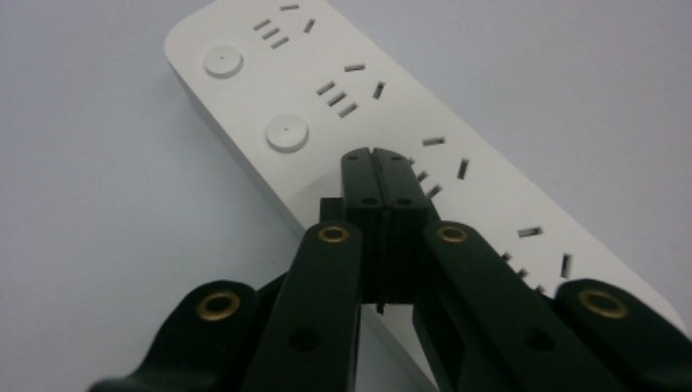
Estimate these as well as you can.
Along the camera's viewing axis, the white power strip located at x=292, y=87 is 130 millimetres out.
